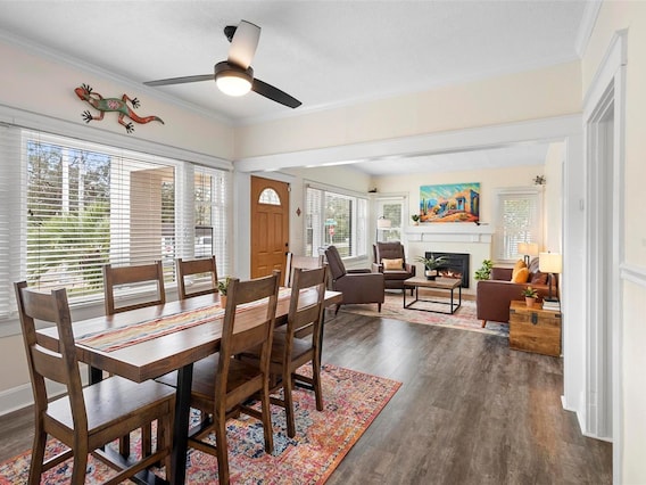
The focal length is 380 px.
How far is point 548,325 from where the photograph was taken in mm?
3889

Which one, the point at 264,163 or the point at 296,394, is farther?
the point at 264,163

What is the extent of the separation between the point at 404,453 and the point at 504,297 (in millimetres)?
2926

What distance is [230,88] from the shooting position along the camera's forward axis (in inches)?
95.0

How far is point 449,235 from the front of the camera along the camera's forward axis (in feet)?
25.3

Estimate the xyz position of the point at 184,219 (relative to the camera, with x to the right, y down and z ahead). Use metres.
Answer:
(-1.49, -0.25, 4.10)

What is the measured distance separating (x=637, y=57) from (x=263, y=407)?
2.41 metres

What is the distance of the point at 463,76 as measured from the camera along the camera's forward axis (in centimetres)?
330

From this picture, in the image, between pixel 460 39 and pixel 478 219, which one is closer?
pixel 460 39

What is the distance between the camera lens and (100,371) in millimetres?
2131

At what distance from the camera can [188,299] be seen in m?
2.82

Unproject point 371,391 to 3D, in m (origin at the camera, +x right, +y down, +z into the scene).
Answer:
(0.38, 1.17, 3.03)

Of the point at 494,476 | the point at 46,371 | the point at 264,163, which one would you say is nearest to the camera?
the point at 46,371

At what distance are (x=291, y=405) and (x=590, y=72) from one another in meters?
2.85

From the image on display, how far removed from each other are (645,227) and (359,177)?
6.79 meters

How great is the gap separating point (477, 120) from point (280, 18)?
1837mm

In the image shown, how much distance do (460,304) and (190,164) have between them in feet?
15.1

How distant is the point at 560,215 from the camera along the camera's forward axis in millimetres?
4579

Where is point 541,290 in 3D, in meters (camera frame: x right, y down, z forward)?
(2.49, 0.55, 4.39)

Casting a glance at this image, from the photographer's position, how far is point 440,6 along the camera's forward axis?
234 cm

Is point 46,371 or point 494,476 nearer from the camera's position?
point 46,371

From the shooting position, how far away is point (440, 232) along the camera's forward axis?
7808 mm

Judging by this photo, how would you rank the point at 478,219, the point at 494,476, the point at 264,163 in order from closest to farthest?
the point at 494,476 → the point at 264,163 → the point at 478,219
